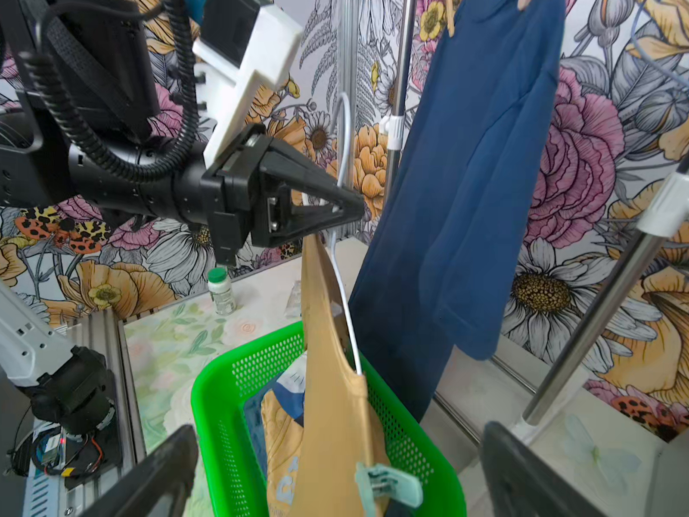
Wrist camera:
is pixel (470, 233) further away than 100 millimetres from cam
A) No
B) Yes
B)
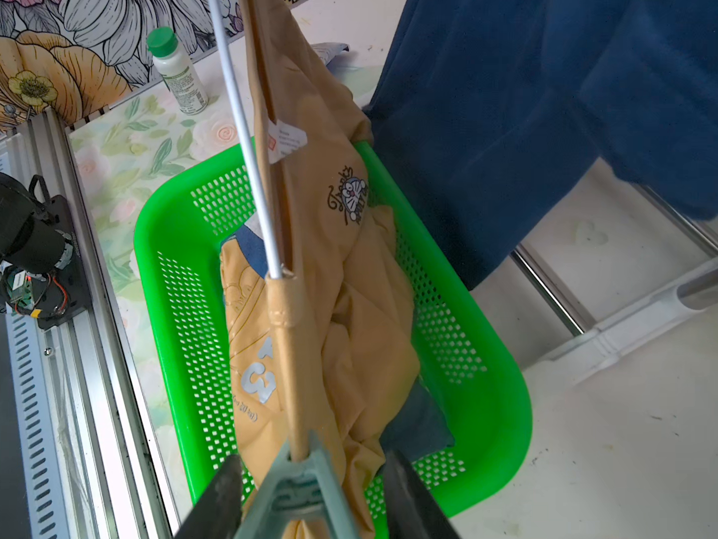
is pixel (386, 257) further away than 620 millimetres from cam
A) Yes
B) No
B)
